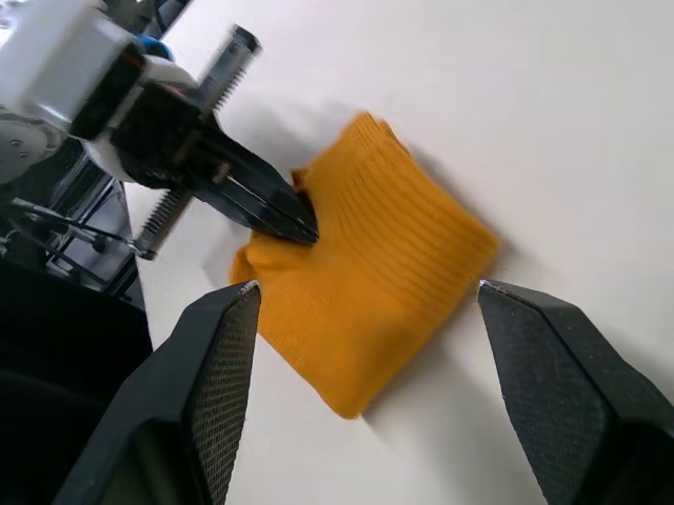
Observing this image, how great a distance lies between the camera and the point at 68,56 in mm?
129

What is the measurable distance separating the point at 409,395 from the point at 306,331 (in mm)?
44

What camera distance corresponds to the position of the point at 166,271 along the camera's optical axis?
10.79 inches

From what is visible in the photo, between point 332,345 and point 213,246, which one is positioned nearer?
point 332,345

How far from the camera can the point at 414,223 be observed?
143 millimetres

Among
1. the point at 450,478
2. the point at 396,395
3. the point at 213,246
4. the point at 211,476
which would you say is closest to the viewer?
the point at 211,476

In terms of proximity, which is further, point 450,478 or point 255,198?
point 255,198

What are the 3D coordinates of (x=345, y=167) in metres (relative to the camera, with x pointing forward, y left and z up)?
(0.168, -0.004, 0.034)

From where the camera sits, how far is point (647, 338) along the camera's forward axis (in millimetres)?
108

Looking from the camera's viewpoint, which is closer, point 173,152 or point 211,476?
point 211,476

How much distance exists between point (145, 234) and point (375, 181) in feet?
0.426

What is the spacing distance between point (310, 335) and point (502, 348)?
0.262 feet

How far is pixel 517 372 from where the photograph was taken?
84 millimetres

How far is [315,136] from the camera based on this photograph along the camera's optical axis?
0.784ft

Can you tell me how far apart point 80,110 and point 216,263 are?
0.122 meters

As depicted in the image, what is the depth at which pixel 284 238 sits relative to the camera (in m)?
0.189

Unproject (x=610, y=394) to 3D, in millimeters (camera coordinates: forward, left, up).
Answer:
(59, -40, -21)

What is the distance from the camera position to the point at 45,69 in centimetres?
12.7

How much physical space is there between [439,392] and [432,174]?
0.089m

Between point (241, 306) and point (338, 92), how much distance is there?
19.0 cm

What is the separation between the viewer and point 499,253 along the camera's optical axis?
14.3 cm

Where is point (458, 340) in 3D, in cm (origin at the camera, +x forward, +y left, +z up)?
(13.9, -4.2, -3.0)

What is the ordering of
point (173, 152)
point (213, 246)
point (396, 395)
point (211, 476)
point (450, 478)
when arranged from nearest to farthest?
point (211, 476) < point (450, 478) < point (396, 395) < point (173, 152) < point (213, 246)
